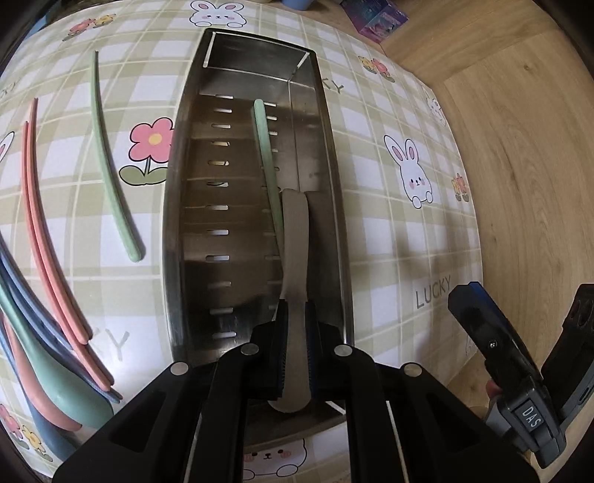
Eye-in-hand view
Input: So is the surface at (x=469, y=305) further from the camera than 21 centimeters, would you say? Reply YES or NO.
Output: NO
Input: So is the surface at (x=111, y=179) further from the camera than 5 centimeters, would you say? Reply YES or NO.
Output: YES
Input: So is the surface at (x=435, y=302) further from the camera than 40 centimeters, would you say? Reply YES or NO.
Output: NO
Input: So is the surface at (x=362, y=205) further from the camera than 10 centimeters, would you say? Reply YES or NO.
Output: YES
